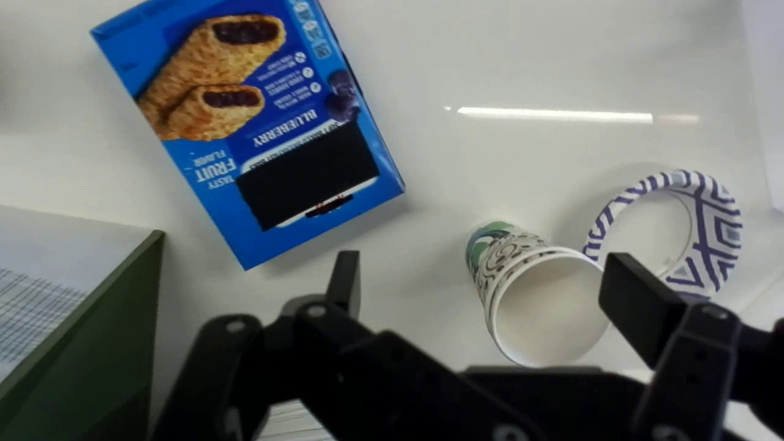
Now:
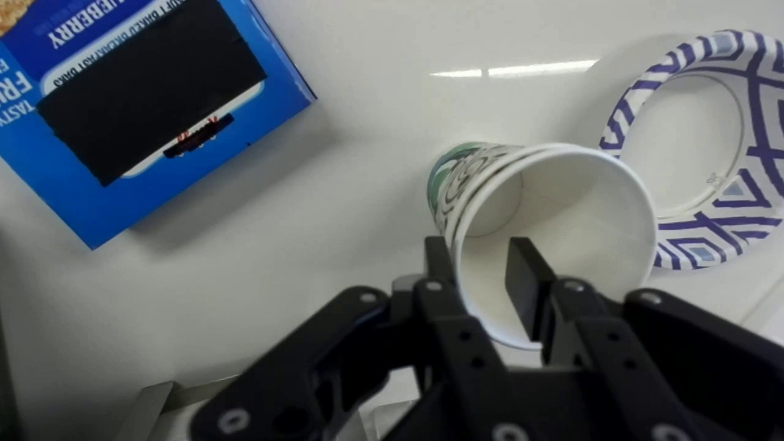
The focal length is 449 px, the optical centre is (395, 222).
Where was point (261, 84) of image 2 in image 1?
[375, 179]
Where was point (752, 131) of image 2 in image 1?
[697, 233]
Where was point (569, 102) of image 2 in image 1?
[571, 200]
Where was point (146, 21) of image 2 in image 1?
[313, 136]
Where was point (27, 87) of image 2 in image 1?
[233, 167]
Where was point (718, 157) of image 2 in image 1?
[672, 247]
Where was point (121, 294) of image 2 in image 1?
[242, 298]
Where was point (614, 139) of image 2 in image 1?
[598, 233]
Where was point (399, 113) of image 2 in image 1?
[454, 195]
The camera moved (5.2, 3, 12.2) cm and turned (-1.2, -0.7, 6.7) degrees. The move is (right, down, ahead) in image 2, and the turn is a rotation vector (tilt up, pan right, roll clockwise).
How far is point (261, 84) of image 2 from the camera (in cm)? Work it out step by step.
Same point in image 1: (375, 179)
Lens distortion: small
Corrected for the turn = (375, 179) rotated by (1.2, 0.7, -6.7) degrees = (375, 172)
Parallax in x = 375 - 261 = 114 px
Pixels from centre = 375 - 395 = -20 px
Depth = (focal length * move right - pixels from centre * move ahead) / parallax = (449 * 5.2 - (-20) * 12.2) / 114 = (2334.8 - (-244)) / 114 = 2578.8 / 114 = 22.6 cm
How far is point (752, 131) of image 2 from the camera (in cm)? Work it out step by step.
Same point in image 1: (697, 233)
Lens distortion: small
Corrected for the turn = (697, 233) rotated by (1.2, 0.7, -6.7) degrees = (704, 188)
Parallax in y = 188 - 131 = 57 px
Pixels from centre = 188 - 222 = -34 px
Depth = (focal length * move down - pixels from centre * move ahead) / parallax = (449 * 3 - (-34) * 12.2) / 57 = (1347 - (-414.8)) / 57 = 1761.8 / 57 = 30.9 cm
